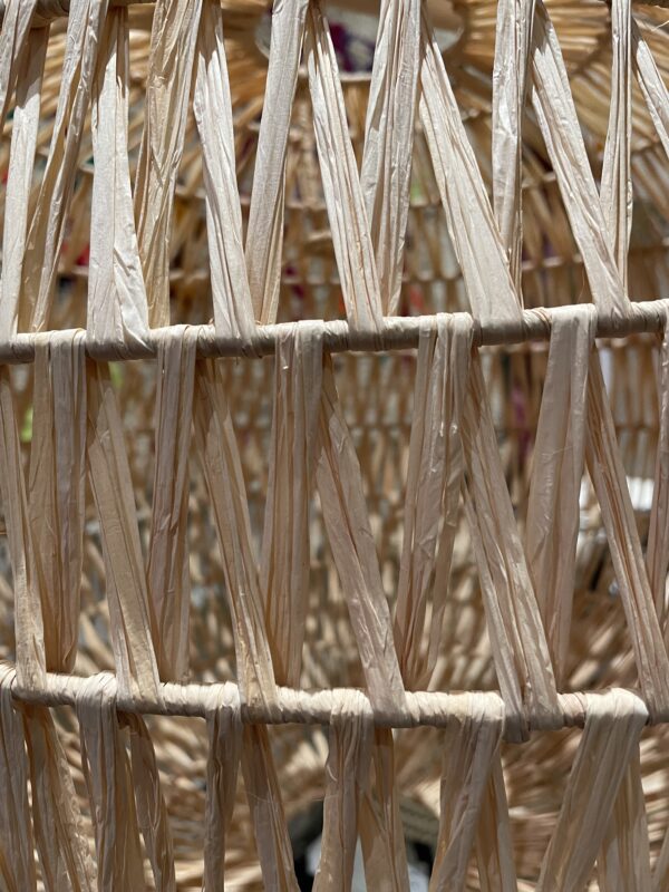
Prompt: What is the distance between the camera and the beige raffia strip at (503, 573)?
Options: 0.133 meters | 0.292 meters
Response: 0.292 meters

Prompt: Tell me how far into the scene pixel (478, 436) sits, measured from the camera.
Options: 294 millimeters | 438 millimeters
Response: 294 millimeters

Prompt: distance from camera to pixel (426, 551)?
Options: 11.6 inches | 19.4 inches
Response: 11.6 inches

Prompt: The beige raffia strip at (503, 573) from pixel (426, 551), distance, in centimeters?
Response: 1.7 centimeters.

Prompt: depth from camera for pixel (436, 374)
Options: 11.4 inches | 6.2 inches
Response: 11.4 inches

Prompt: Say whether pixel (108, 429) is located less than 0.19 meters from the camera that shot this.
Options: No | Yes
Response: No

